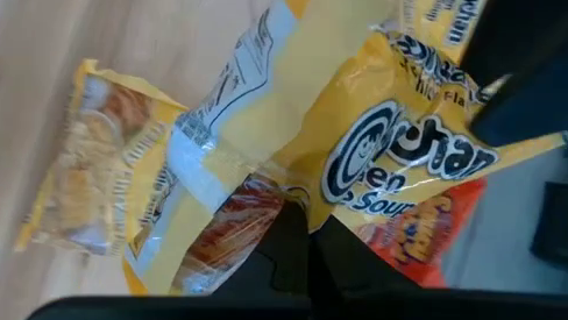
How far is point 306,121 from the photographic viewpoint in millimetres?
92

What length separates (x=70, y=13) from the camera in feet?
0.853

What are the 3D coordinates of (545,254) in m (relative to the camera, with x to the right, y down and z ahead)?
(1.525, 0.552, 2.282)

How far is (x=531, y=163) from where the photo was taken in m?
2.198

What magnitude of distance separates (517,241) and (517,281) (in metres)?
0.254

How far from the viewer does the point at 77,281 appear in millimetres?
288

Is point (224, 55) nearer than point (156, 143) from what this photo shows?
No

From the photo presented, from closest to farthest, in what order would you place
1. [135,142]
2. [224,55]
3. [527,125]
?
[527,125] < [135,142] < [224,55]

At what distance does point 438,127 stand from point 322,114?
0.127ft

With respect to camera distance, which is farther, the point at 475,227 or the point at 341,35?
the point at 475,227

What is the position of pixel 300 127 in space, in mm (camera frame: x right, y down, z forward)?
(4, -8, 92)

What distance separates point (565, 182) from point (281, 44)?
9.537ft

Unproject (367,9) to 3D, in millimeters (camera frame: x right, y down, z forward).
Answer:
(19, -35, 88)

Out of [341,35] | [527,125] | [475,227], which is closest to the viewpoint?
[341,35]

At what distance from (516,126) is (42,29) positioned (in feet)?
0.947

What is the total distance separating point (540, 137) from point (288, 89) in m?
0.086

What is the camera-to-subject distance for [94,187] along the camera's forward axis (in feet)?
0.817

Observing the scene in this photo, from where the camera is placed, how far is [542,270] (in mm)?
2413

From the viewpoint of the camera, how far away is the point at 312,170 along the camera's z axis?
0.095 meters

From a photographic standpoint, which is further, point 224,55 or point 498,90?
point 224,55

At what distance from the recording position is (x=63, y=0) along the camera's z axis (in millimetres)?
257

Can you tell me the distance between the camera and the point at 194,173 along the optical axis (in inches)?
3.91

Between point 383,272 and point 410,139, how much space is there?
0.167 feet
